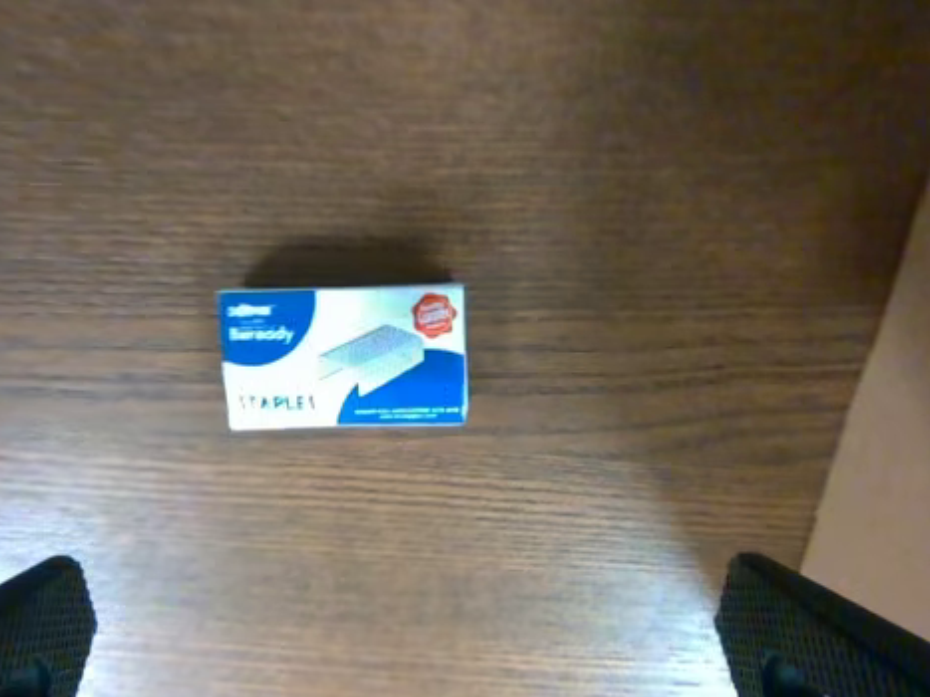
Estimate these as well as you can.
How far are the tips of the gripper jaws from the box seen at column 343, row 357?
A. 8 centimeters
B. 2 centimeters
C. 4 centimeters
D. 5 centimeters
Answer:
D. 5 centimeters
